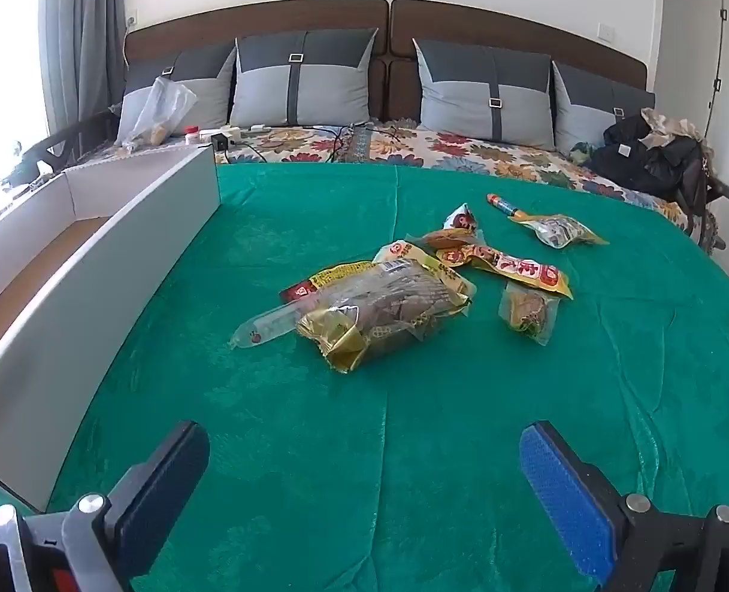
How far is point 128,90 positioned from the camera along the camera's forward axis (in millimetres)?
1221

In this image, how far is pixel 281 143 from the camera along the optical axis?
108.2cm

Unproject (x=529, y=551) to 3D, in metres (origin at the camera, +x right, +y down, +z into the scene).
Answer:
(0.101, 0.153, 0.168)

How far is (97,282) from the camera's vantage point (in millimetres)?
254

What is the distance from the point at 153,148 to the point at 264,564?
144.3cm

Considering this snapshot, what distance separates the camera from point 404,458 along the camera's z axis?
22.5cm

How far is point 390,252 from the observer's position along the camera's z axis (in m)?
0.37

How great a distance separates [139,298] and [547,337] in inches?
15.58

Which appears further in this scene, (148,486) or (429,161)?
(429,161)

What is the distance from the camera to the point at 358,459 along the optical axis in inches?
8.84

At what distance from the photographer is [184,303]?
0.34 m

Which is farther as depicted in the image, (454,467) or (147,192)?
(147,192)

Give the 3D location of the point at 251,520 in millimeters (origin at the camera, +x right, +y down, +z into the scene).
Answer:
(-68, 134, 185)

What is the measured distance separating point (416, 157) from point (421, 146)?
15.3 cm

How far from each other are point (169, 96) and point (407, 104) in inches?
38.66

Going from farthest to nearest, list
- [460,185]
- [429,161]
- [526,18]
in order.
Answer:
1. [526,18]
2. [429,161]
3. [460,185]

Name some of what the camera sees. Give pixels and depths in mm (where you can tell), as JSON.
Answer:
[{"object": "green cloth-covered table", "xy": [298, 474], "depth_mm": 213}, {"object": "clear sausage tube", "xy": [268, 325]}, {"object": "brown floor", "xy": [24, 288]}, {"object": "small orange stick snack", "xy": [504, 205], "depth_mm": 543}]

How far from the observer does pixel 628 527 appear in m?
0.05
